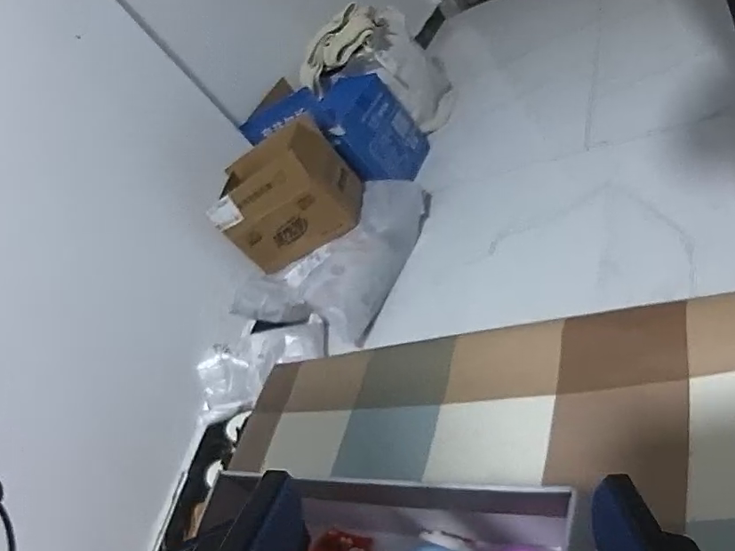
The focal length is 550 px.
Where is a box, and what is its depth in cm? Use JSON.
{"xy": [291, 195], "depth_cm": 104.5}
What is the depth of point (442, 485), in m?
0.17
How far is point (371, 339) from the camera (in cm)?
107.1
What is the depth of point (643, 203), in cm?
89.6
